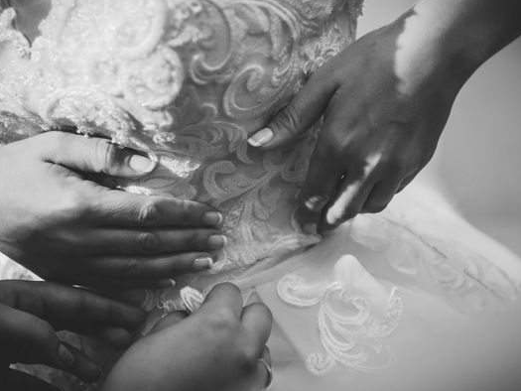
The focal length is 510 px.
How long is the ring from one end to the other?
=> 1.8 centimeters
